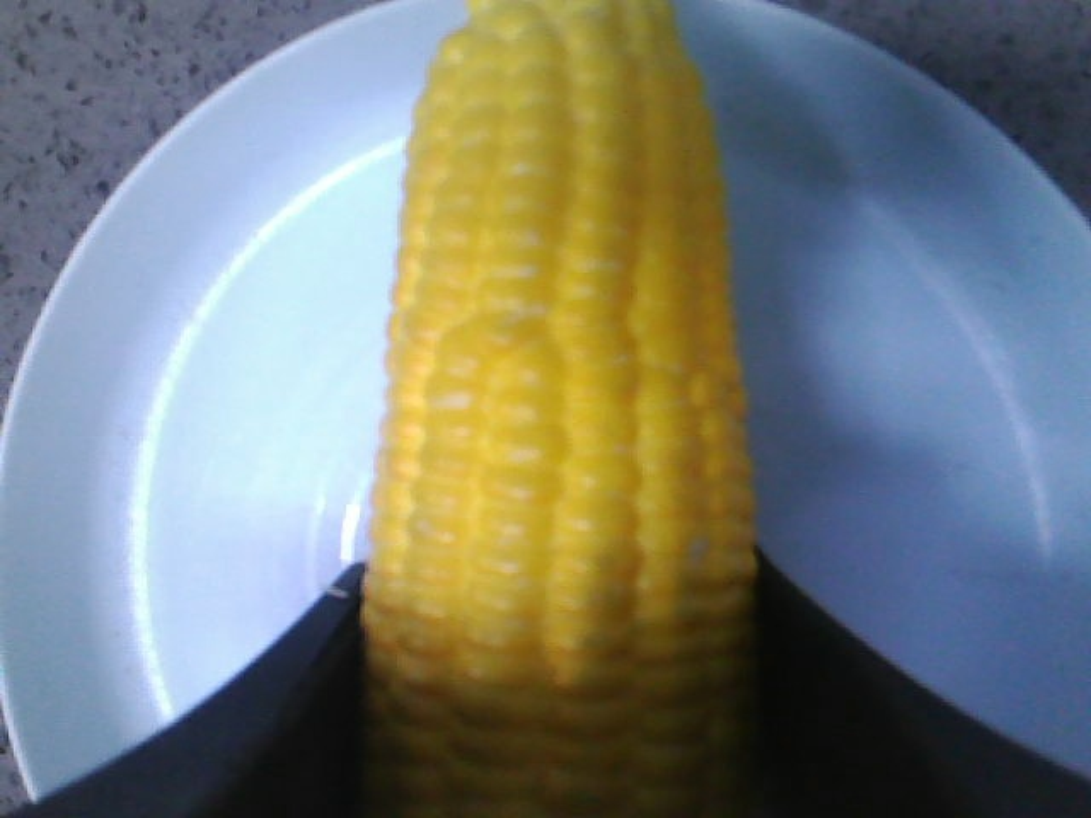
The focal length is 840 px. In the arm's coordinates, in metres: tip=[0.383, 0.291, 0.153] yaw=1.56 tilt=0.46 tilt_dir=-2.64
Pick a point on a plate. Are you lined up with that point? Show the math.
Plate: at (198, 396)
Spot straight below the gripper: (561, 619)
Offset right in the picture: about -0.069 m
Offset up in the picture: about 0.034 m
Picture right, in the arm's axes = (cos(yaw), sin(yaw)) = (cos(1.56), sin(1.56)) = (0.011, 1.000)
Picture up, in the arm's axes = (-sin(yaw), cos(yaw)) = (-1.000, 0.011)
Move = offset right * picture right + offset up * picture up = -0.069 * (0.011, 1.000) + 0.034 * (-1.000, 0.011) = (-0.035, -0.069) m
New position = tip + move = (0.383, 0.291) + (-0.035, -0.069) = (0.348, 0.222) m
Distance to move = sqrt((-0.035)^2 + (-0.069)^2) = 0.077 m
Lined up (within 0.02 m)? 0.077 >= 0.02, so no
